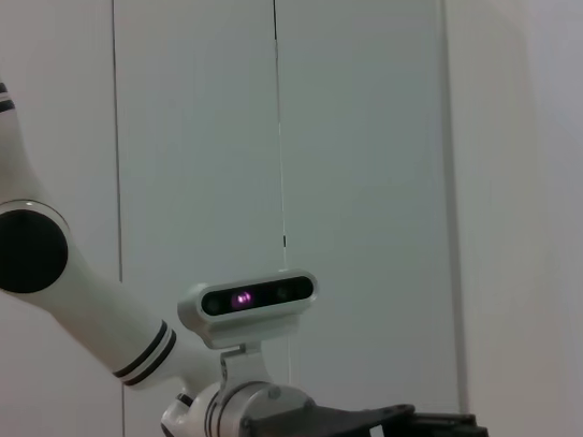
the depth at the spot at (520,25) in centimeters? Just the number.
100
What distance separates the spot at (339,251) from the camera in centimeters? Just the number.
131
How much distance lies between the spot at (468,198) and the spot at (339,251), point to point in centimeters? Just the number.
27
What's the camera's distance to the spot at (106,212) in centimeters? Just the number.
137
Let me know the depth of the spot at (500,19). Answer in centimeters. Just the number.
106
